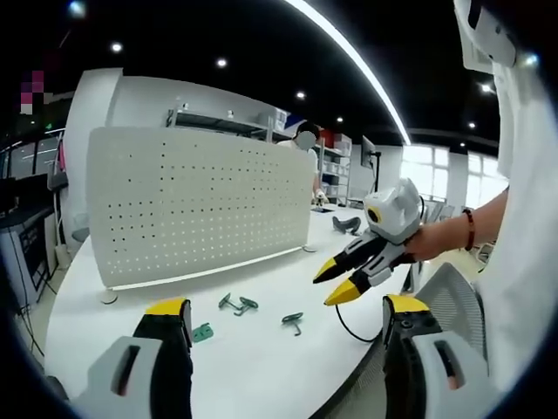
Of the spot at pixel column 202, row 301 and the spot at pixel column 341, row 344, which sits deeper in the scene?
the spot at pixel column 202, row 301
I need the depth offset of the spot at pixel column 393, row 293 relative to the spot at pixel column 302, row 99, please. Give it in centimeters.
-311.6 cm
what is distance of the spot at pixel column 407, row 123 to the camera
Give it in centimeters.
368.2 cm
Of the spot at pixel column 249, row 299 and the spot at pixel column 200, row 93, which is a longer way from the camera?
the spot at pixel column 200, row 93
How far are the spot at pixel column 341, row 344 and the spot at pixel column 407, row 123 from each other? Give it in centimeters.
540.9 cm
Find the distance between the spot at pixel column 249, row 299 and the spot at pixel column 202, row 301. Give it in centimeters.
10.7 cm
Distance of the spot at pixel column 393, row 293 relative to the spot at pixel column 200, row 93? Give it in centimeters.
332.0 cm
